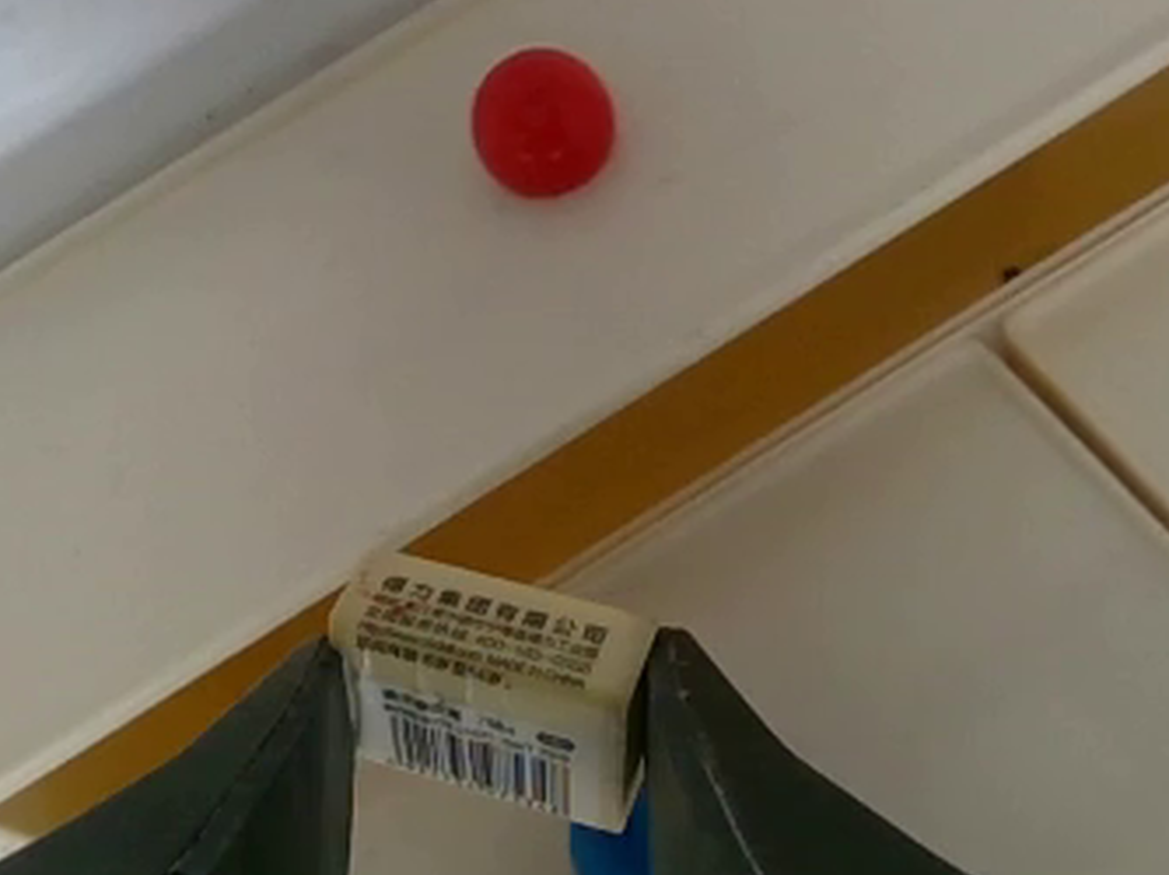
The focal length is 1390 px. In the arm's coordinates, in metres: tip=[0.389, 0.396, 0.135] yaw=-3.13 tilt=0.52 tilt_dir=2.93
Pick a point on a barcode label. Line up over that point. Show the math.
Barcode label: pixel (498, 768)
Spot straight below the gripper: (397, 496)
Gap right in the image: about -0.006 m, after correcting for the viewing angle (in raw pixels, the point is right of the landing spot)
Gap up in the image: about 0.002 m
Image right, in the arm's axes = (cos(yaw), sin(yaw)) = (cos(-3.13), sin(-3.13)) = (-1.000, -0.012)
Image up, in the arm's axes = (-sin(yaw), cos(yaw)) = (0.012, -1.000)
Move = gap right * image right + gap up * image up = -0.006 * (-1.000, -0.012) + 0.002 * (0.012, -1.000) = (0.006, -0.002) m
New position = tip + move = (0.389, 0.396) + (0.006, -0.002) = (0.395, 0.394) m
Distance to move = sqrt(0.006^2 + (-0.002)^2) = 0.006 m
Lined up to begin with (within 0.02 m)? 0.006 < 0.02, so yes
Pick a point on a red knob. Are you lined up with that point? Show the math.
Red knob: pixel (547, 131)
Spot straight below the gripper: (397, 496)
Gap right in the image: about 0.039 m
Gap up in the image: about 0.013 m
Image right, in the arm's axes = (cos(yaw), sin(yaw)) = (cos(-3.13), sin(-3.13)) = (-1.000, -0.012)
Image up, in the arm's axes = (-sin(yaw), cos(yaw)) = (0.012, -1.000)
Move = gap right * image right + gap up * image up = 0.039 * (-1.000, -0.012) + 0.013 * (0.012, -1.000) = (-0.039, -0.013) m
New position = tip + move = (0.389, 0.396) + (-0.039, -0.013) = (0.350, 0.383) m
Distance to move = sqrt((-0.039)^2 + (-0.013)^2) = 0.041 m
Lined up (within 0.02 m)? 0.041 >= 0.02, so no
